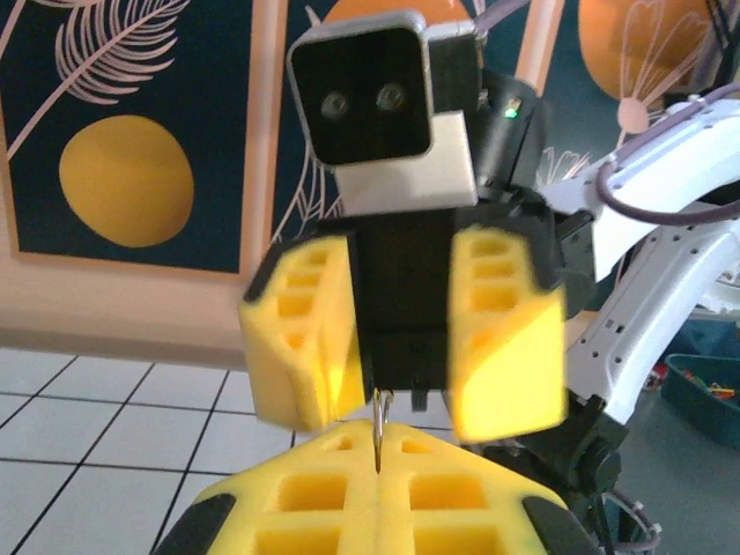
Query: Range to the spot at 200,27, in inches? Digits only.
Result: 22.3
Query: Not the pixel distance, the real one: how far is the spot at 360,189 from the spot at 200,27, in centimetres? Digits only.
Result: 53.3
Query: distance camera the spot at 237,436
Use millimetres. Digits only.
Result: 507
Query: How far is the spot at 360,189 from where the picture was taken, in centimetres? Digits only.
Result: 16.7
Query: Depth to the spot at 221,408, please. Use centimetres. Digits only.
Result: 54.9
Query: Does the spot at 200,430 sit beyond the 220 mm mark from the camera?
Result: Yep
